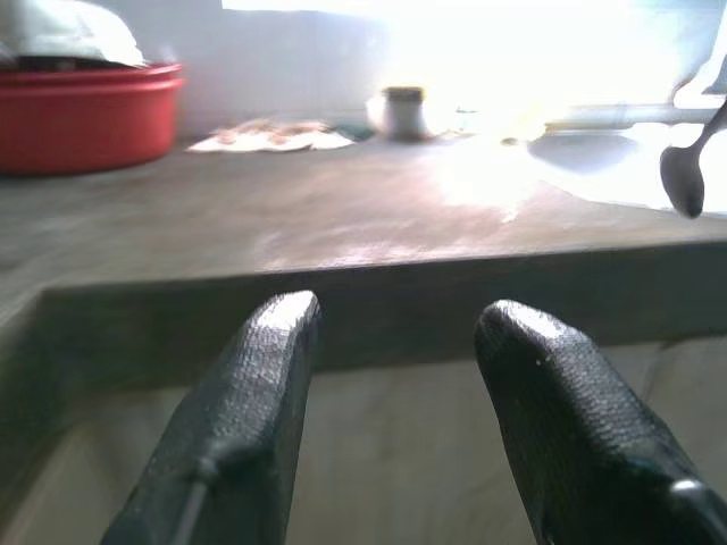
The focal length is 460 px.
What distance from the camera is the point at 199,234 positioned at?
32.8 cm

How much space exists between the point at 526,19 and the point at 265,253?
735 millimetres

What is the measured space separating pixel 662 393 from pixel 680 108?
2.469 ft

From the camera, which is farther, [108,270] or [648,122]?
[648,122]

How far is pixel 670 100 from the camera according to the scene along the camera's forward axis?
0.894m

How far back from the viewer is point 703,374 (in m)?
0.391

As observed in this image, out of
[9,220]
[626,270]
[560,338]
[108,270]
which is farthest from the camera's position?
[9,220]

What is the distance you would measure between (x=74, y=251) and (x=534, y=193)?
365mm

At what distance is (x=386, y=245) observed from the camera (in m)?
0.299

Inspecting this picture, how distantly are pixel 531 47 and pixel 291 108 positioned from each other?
1.427 ft

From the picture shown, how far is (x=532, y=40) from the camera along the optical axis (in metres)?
0.802

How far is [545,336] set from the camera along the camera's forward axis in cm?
7.6

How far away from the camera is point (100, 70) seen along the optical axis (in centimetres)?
49.9

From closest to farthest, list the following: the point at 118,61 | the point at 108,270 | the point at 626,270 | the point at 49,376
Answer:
the point at 49,376 < the point at 108,270 < the point at 626,270 < the point at 118,61

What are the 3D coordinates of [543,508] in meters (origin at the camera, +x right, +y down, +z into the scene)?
(0.026, 0.035, 0.067)

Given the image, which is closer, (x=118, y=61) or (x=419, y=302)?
(x=419, y=302)

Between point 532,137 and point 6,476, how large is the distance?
0.808 meters

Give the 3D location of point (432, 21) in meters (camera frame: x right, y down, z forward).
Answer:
(0.110, -0.419, 0.765)

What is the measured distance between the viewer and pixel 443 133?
73.8 centimetres

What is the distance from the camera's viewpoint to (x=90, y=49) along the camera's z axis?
1.622ft

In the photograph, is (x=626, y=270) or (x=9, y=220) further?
(x=9, y=220)

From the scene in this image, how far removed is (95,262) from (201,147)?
0.415 m

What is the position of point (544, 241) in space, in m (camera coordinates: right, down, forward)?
(0.116, -0.020, 0.300)
